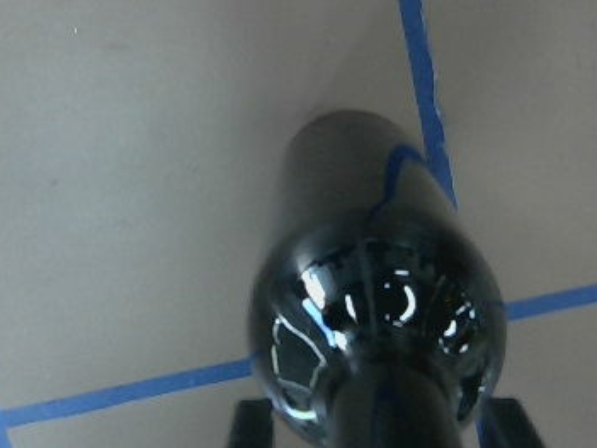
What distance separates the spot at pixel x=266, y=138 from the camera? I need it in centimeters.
35.6 centimeters or so.
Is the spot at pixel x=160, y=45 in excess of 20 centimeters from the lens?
yes
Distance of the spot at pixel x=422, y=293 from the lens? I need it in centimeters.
20.0 centimeters or so.
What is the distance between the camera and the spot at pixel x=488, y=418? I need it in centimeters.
Roughly 15.3 centimeters from the viewpoint.
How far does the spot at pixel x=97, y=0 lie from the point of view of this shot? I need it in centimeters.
33.6 centimeters, roughly.
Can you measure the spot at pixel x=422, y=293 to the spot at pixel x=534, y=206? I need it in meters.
It's about 0.187 meters.
